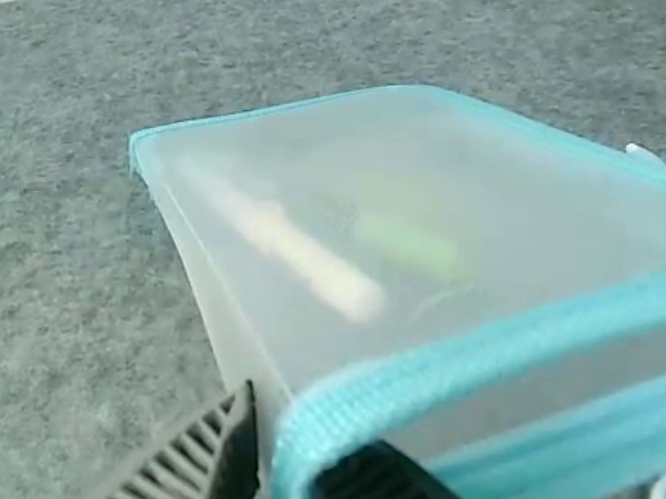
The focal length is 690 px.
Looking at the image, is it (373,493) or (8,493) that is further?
(8,493)

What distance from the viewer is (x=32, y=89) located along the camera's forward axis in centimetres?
31.7

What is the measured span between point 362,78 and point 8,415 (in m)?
0.207

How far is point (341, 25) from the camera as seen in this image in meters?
0.349

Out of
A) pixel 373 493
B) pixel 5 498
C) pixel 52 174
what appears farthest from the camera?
pixel 52 174

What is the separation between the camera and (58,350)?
0.731 ft

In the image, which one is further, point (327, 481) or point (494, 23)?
point (494, 23)

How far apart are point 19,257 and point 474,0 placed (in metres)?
0.250

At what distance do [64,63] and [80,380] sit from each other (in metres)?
0.178

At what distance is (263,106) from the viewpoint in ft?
1.020

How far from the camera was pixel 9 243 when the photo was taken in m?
0.255

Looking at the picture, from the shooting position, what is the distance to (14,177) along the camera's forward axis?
278 millimetres

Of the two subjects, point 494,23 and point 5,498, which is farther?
point 494,23

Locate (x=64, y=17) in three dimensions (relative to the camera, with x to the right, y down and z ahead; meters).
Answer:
(-0.135, -0.117, 0.356)

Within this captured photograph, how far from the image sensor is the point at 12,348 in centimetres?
22.4

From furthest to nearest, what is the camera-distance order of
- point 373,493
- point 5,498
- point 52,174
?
point 52,174 > point 5,498 > point 373,493

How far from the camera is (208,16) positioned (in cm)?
35.6

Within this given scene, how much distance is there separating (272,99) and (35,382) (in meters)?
0.161

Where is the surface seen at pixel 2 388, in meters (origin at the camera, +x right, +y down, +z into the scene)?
(-0.104, 0.044, 0.215)

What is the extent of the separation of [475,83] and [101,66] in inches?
6.82

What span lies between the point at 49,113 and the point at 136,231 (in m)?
0.087

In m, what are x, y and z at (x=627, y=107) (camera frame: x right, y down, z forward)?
(0.131, -0.063, 0.312)

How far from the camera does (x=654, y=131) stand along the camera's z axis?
0.301 m
